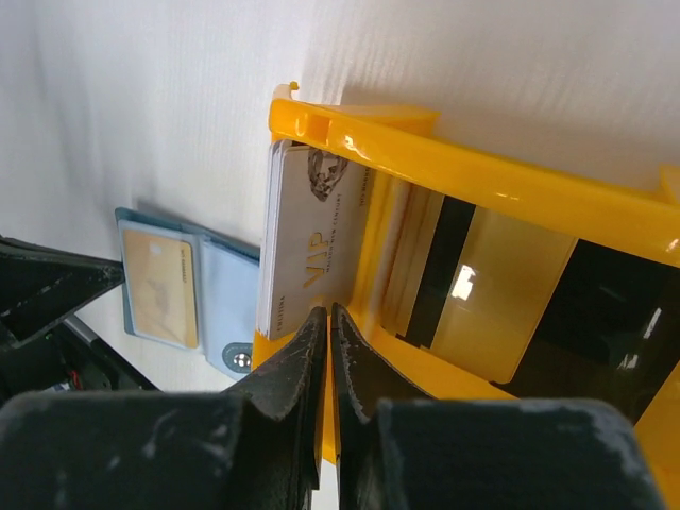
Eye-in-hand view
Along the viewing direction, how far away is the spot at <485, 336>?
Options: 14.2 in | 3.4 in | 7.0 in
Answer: 7.0 in
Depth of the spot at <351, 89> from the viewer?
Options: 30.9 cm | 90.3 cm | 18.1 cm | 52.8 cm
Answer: 18.1 cm
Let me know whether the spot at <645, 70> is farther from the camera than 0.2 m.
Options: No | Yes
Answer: No
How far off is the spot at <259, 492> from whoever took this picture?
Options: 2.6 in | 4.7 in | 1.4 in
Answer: 1.4 in
